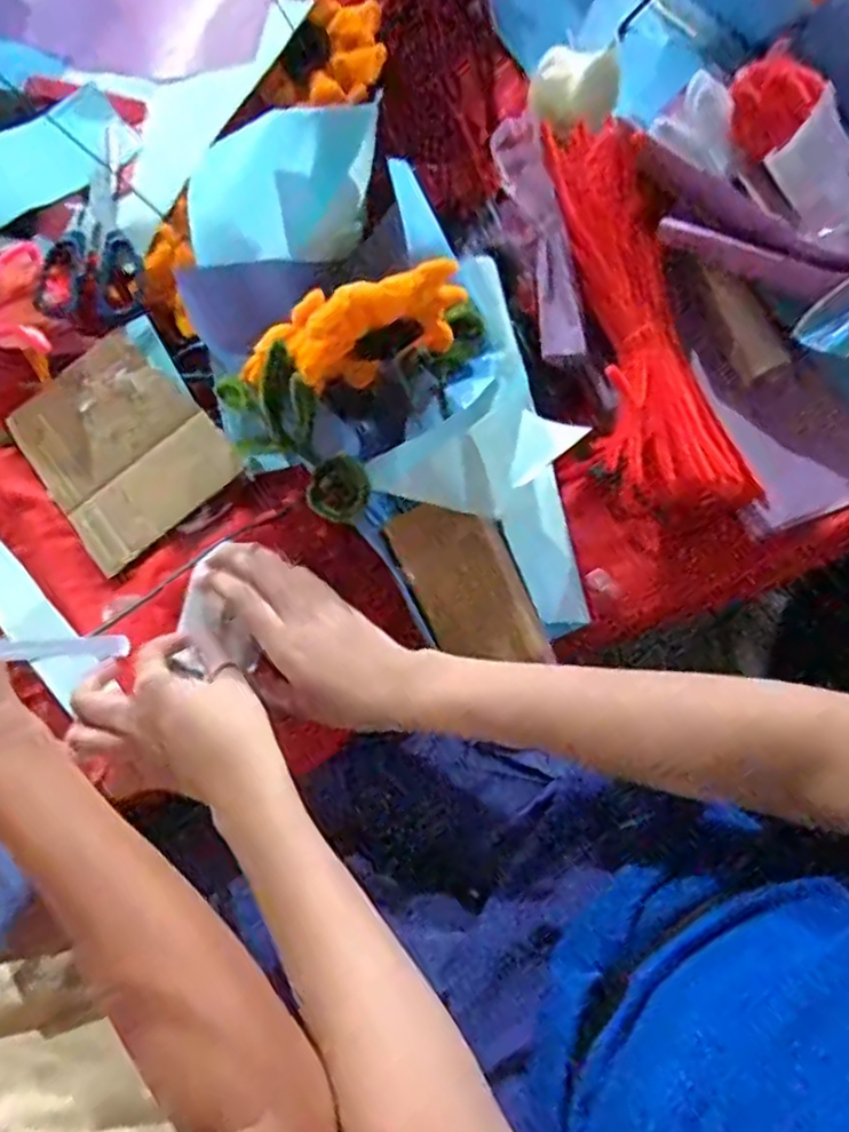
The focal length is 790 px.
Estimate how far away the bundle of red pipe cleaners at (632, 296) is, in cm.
53.8
